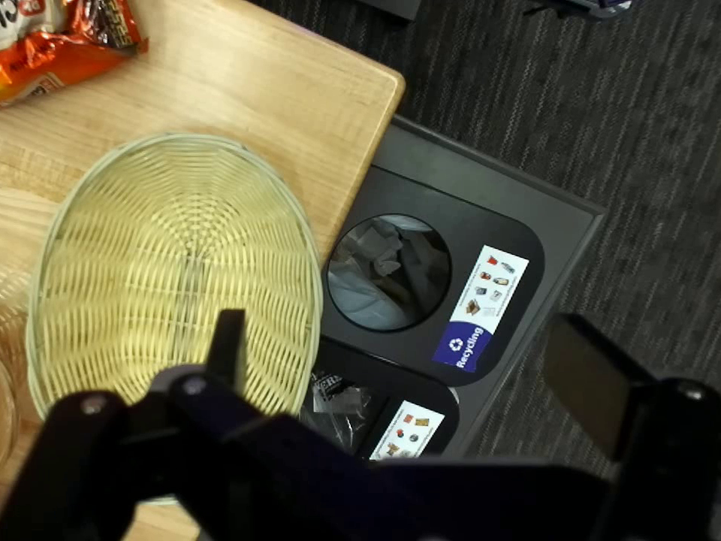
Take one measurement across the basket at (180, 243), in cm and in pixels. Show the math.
Real size ≈ 16.0 cm
Edges: (33, 276), (319, 272)
Size in pixels = √((319 − 33)² + (276 − 272)²) = 286 px
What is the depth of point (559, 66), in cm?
124.9
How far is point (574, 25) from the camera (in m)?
1.224
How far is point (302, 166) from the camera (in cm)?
34.8
